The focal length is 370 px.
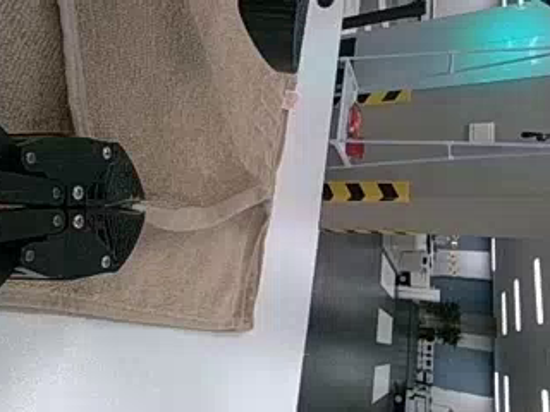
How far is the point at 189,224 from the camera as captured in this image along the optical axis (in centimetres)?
27.3

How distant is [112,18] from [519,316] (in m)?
10.898

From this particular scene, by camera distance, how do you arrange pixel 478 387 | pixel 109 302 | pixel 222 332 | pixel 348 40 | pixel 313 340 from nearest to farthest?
pixel 109 302 → pixel 222 332 → pixel 348 40 → pixel 313 340 → pixel 478 387

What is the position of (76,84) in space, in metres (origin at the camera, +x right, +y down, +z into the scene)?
(-0.115, -0.070, 0.212)

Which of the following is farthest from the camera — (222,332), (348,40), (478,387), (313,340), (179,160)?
(478,387)

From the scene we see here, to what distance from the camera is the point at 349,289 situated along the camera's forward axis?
440.0cm

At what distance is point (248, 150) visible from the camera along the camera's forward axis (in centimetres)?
37.8

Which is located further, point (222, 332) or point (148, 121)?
point (222, 332)

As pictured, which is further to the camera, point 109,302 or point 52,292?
point 109,302

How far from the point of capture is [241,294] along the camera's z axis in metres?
0.365

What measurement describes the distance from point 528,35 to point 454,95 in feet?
1.570

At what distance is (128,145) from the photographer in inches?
9.75

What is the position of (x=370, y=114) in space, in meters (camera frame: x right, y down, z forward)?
(0.597, -0.578, 2.351)

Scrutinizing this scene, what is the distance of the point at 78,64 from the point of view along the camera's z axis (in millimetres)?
211

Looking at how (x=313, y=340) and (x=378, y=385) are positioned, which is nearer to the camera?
(x=313, y=340)

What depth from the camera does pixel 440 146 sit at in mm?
2102

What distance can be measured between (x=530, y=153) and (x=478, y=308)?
43.479ft

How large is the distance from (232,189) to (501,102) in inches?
87.84

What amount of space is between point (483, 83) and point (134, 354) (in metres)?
2.438

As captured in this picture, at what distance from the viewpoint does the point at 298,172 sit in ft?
1.747

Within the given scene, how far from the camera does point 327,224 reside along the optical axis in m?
2.848

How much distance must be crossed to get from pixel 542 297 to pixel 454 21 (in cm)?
682.7

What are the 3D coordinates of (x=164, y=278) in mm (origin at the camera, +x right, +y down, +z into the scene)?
(-80, 53, 267)
